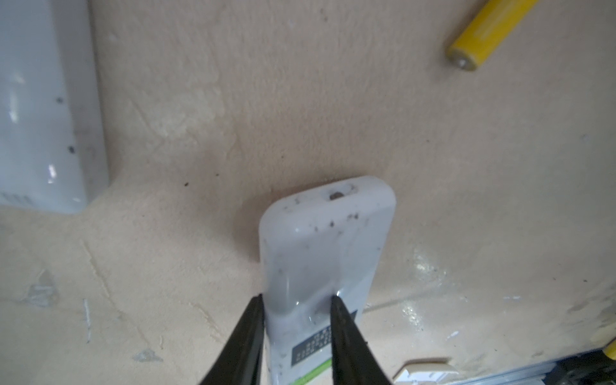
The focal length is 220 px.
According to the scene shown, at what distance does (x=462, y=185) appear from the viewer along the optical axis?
98 millimetres

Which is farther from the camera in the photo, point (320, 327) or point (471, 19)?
point (320, 327)

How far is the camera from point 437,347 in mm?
182

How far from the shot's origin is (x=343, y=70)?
69 millimetres

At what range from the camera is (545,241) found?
0.126 meters

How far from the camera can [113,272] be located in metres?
0.101

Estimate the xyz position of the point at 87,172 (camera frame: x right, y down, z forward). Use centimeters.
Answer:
(-6.4, -0.4, 6.6)

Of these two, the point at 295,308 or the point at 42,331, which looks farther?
the point at 42,331

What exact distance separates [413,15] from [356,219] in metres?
0.062

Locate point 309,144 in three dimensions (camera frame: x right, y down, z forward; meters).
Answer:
(0.005, -0.015, 0.080)

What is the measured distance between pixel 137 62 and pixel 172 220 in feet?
0.180

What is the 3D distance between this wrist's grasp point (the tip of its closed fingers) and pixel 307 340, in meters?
0.016

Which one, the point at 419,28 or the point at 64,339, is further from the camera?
the point at 64,339

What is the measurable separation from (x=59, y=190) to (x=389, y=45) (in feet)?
0.354

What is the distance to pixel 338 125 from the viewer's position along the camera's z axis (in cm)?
7.8

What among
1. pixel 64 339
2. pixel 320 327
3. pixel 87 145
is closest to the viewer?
pixel 87 145

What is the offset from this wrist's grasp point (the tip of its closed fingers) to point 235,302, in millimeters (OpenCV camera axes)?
(-33, 11, 27)

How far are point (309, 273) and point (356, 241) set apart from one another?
0.021 metres

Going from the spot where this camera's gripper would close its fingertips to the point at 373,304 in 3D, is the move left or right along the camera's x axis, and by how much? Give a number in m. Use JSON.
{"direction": "right", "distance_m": 0.051}

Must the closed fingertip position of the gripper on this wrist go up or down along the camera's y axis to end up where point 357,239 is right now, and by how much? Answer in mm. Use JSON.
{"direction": "up", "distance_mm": 32}

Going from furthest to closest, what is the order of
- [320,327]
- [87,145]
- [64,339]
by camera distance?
1. [64,339]
2. [320,327]
3. [87,145]

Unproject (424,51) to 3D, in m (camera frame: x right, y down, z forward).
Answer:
(0.042, -0.041, 0.069)

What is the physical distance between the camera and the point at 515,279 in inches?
5.62

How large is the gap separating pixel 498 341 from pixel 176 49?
0.976ft

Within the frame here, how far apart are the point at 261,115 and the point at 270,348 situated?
90 millimetres

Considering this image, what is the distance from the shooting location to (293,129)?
77mm

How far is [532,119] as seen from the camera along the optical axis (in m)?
0.086
